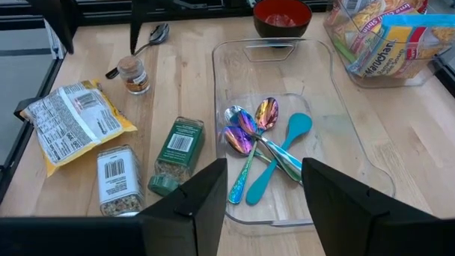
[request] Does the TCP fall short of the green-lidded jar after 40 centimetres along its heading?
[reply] No
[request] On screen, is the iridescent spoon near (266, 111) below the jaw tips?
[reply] No
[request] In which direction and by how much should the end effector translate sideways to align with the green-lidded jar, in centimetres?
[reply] 9.3 left
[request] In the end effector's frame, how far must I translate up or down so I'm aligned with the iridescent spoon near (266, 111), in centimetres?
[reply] 5.8 down
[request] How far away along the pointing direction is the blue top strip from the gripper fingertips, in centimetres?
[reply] 27.2
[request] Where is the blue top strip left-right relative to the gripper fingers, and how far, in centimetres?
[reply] 27.8 right
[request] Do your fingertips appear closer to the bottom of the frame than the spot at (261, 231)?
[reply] No
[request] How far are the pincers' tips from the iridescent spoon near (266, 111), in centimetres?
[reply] 27.6
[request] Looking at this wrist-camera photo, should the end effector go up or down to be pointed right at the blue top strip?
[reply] up
